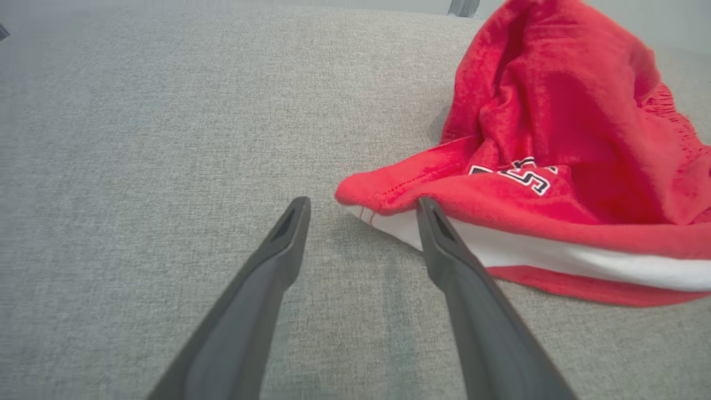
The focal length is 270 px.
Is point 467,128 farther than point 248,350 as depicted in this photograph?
Yes

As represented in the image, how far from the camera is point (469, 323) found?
65 mm

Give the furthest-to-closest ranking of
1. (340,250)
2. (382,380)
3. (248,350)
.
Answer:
(340,250) > (382,380) > (248,350)

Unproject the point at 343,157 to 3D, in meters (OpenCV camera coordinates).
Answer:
(-0.007, -0.020, 0.170)

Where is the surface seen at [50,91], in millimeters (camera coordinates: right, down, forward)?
(-222, -72, 187)

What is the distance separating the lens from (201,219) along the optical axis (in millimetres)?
141

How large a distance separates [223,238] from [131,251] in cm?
4.4

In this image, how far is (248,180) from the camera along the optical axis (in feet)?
0.510

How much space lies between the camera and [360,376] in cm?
11.5

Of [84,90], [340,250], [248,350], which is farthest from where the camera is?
[84,90]

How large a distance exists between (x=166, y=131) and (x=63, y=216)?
0.070 meters

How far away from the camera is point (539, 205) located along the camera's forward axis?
0.123m

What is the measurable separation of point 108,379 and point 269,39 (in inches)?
9.93

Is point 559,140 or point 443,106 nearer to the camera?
point 559,140

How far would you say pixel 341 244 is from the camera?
14.1 centimetres

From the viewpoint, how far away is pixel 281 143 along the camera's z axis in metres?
0.171

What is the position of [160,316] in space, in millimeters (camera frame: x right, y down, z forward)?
(-86, 57, 118)

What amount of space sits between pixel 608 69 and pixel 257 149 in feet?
0.593

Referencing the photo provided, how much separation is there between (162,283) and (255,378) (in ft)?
0.302

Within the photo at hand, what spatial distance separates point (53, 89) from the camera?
0.188 m

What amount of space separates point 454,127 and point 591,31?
73mm

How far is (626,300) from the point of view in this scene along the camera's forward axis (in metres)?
0.135

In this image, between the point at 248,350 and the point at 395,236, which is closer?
the point at 248,350
